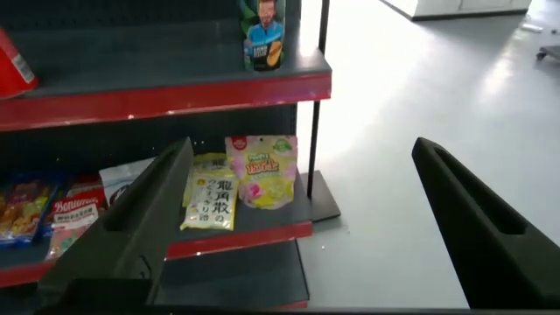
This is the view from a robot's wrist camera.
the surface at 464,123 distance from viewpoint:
2.04 meters
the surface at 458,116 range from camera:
2.08 meters
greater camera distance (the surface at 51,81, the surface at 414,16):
the surface at 414,16
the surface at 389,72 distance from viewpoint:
2.42 meters
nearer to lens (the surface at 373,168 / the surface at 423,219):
the surface at 423,219
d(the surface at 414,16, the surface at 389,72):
1.46 meters
